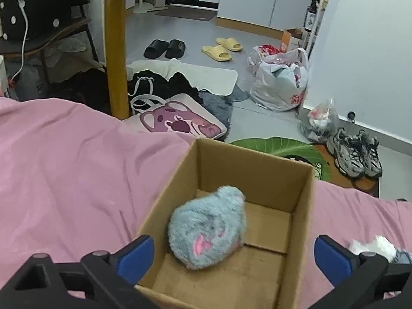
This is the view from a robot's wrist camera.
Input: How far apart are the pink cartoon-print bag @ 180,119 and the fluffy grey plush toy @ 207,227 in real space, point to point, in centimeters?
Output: 82.6 centimeters
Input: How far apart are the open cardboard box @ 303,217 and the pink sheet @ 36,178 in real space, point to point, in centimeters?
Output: 39.1 centimeters
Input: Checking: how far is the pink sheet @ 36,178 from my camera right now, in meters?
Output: 0.348 meters
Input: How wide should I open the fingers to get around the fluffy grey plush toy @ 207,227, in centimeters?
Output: 9.1 centimeters
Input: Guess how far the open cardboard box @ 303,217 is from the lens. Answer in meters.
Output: 0.288 meters
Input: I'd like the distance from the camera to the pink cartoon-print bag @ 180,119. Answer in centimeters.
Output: 104.9 centimeters
